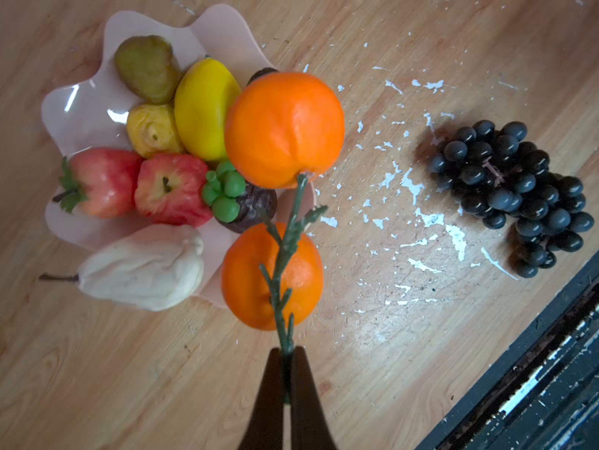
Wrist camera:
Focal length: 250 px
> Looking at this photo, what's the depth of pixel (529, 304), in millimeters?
288 mm or so.
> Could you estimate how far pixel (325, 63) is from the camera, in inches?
Around 10.7 in.
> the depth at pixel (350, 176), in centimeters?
The camera is 28.0 cm from pixel (350, 176).
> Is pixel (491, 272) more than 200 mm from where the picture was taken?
Yes.
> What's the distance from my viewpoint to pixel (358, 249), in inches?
Somewhere near 11.2 in.
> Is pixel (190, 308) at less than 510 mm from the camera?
Yes.
